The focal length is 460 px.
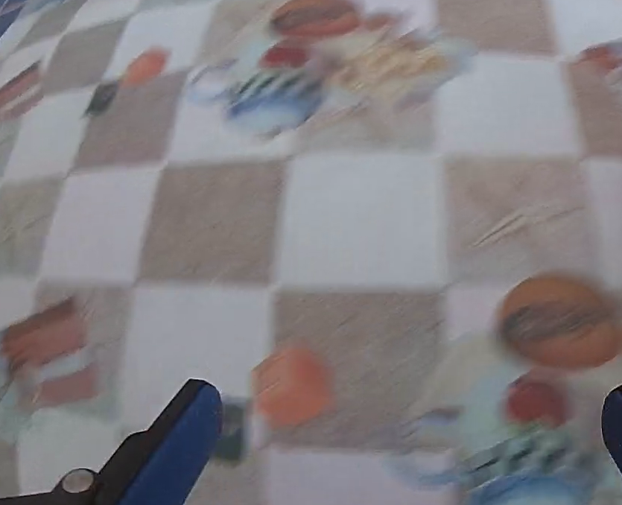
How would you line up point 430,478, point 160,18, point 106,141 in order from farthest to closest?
1. point 160,18
2. point 106,141
3. point 430,478

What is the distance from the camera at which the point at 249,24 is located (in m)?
0.240

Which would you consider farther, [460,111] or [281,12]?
[281,12]

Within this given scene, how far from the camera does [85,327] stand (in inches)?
7.51

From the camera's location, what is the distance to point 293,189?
0.639 feet

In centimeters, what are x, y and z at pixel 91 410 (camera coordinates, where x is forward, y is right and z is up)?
(17.5, -9.9, -6.6)

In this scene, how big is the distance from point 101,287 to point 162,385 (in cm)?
5.7

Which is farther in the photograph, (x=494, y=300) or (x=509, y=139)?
(x=509, y=139)

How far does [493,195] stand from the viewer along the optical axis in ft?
0.576

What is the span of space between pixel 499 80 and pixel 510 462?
0.170 m

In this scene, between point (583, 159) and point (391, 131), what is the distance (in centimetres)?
8.8

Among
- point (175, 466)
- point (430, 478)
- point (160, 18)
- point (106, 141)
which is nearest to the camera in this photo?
point (175, 466)

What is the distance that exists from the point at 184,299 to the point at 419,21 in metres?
0.180

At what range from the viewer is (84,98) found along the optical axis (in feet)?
0.817

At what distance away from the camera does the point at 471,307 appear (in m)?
0.161

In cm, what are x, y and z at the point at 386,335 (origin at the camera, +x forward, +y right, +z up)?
(16.4, 2.7, -3.0)

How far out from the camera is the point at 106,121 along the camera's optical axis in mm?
237

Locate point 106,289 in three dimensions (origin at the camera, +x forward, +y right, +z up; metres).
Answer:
(0.195, -0.095, -0.017)

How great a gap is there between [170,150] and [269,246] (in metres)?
0.079

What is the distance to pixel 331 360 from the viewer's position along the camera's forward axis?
0.164m

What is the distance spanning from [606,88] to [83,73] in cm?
31.0

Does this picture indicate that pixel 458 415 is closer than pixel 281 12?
Yes

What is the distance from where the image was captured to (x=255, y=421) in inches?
6.32
